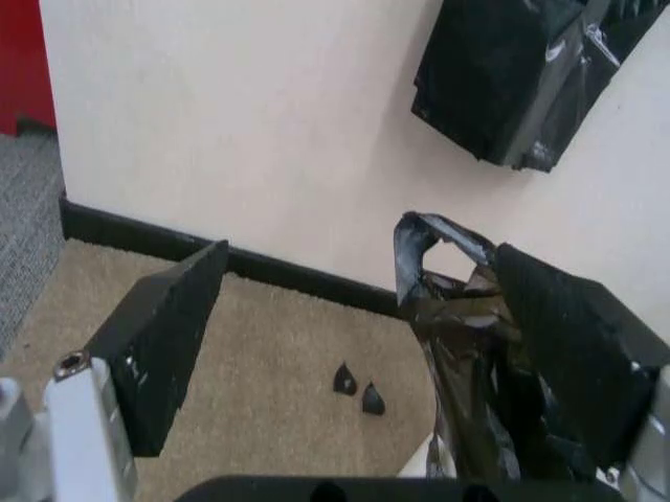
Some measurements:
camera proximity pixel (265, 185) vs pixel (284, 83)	pixel (284, 83)
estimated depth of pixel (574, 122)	0.49 m
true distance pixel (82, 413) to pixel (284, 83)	0.44 m
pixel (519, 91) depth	0.39 m
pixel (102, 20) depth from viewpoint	0.40 m
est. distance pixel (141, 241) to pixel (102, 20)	0.27 m
